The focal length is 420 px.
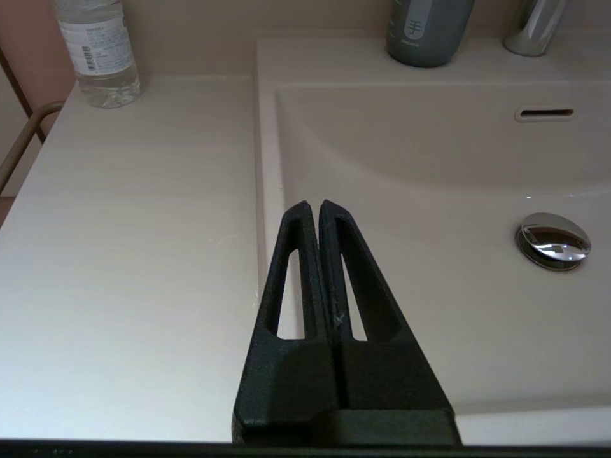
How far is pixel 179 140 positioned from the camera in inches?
16.51

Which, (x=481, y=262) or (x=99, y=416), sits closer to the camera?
(x=99, y=416)

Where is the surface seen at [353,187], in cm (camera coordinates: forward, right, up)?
(45.7, 5.2, 4.5)

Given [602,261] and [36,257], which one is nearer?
[36,257]

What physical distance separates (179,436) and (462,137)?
1.309 feet

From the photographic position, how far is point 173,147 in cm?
41.1

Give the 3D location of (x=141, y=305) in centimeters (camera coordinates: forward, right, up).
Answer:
(28.7, -11.9, -5.5)

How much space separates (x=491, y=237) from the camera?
44.6 cm

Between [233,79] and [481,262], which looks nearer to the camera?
[481,262]

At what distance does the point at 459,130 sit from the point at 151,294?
0.355 m

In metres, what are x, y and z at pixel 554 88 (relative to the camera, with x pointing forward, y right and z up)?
(0.436, 0.254, 0.144)

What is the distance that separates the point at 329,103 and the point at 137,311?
272 millimetres

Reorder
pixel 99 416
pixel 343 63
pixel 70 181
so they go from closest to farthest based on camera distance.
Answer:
pixel 99 416, pixel 70 181, pixel 343 63

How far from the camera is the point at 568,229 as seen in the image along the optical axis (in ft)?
1.438

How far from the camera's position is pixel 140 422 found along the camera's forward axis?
0.235 meters

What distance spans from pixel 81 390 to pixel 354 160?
13.25 inches

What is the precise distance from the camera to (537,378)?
0.341 m

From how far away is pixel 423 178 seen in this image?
18.77 inches

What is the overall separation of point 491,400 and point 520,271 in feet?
0.479

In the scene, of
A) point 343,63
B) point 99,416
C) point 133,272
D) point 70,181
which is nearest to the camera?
point 99,416

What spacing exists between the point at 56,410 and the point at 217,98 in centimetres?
36.1

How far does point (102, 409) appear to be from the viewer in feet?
0.780

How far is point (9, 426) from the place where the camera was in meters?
0.226
